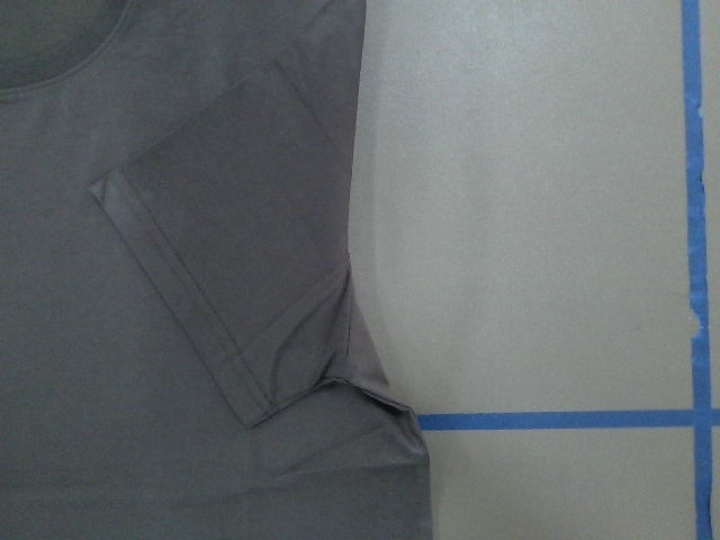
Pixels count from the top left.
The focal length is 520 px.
Q1. distance camera the spot at (546, 395)
No need to be exact. Say it as you would aloud.
A1. two hundred ninety-eight millimetres

Q2. I need to know if the spot at (15, 288) is closer than 600 millimetres to the camera.
A2. yes

Q3. Between the spot at (668, 323) and the spot at (168, 61), what's the distance? No need to be exact. Say it as you would aloud.
A3. three hundred twenty-nine millimetres

Q4. how far is it the spot at (546, 395) to the spot at (29, 251)
No need to be exact. Say it as you would aloud.
A4. three hundred nineteen millimetres

Q5. Distance, the spot at (304, 235) to the spot at (15, 288)? No need to be exact. Say it as you would aloud.
A5. one hundred eighty-one millimetres

Q6. Does the gap between the lens and the spot at (668, 323) exceed 140 millimetres?
A6. yes

Q7. I'd like the distance from the camera to the spot at (304, 235). No need to be exact. Say it as you would aloud.
A7. three hundred five millimetres

